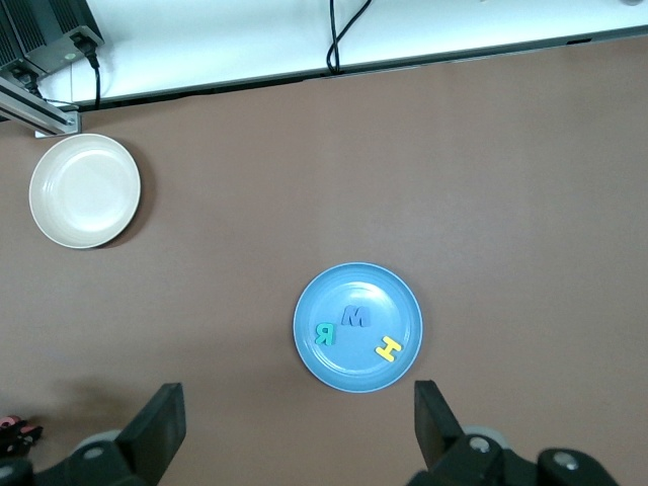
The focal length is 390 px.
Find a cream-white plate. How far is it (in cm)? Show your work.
Location: (84, 191)
Edges: (85, 134), (85, 248)
Span in pixels = 248 − 134 = 114 px
Physical span ≈ 19.9 cm
Depth = focal length × physical span ÷ span in pixels = 390 × 19.9 ÷ 114 = 68.1 cm
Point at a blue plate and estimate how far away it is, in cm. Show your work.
Location: (344, 370)
Edges: (357, 262), (357, 392)
Span in pixels = 392 − 262 = 130 px
Physical span ≈ 19.7 cm
Depth = focal length × physical span ÷ span in pixels = 390 × 19.7 ÷ 130 = 59.1 cm
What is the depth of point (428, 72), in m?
0.650
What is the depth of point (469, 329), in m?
0.607
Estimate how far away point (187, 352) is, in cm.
64.1
